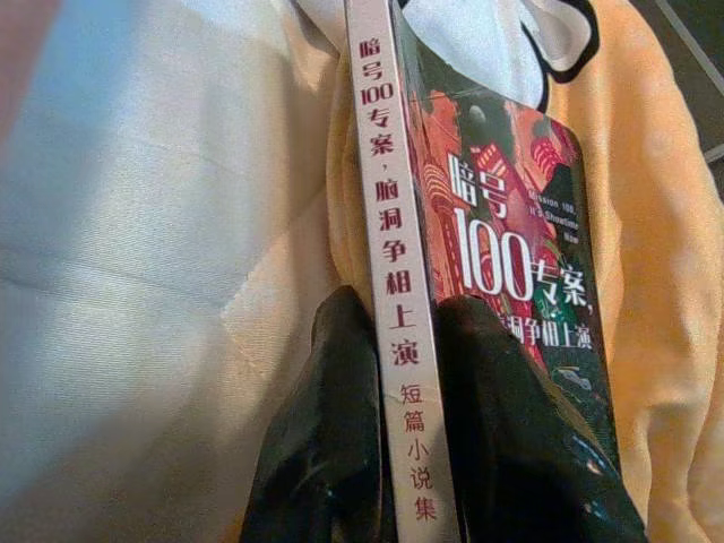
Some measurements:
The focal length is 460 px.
Q1. In this picture, how far from the camera is pixel x=425, y=505?
A. 37 mm
B. 68 mm
C. 21 mm
A1. B

Q2. Estimate the distance from the camera to pixel x=131, y=509.
A. 121 mm
B. 78 mm
A2. B

Q3. Could you estimate how far pixel x=304, y=177 is from the camera?
A. 115 mm
B. 550 mm
C. 252 mm
D. 1201 mm
A3. A

Q4. Are the camera and pixel x=187, y=135 more than 60 mm apart?
A. Yes
B. No
A4. A

